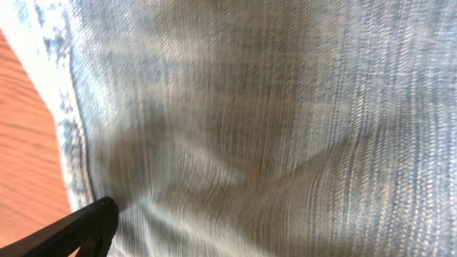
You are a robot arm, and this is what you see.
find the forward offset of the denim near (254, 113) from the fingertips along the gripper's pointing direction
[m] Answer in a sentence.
Measured along the approach axis, the fingertips are short of the denim near (254, 113) by 0.025 m.

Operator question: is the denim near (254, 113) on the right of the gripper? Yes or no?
Yes.

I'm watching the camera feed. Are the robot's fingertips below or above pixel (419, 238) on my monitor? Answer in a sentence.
In the photo, the robot's fingertips are above pixel (419, 238).

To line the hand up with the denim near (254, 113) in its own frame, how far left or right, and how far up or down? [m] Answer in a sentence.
To center the denim near (254, 113) on the tool axis, the gripper moves 0.012 m to the right and 0.033 m up.

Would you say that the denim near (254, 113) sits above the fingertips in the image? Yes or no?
Yes.

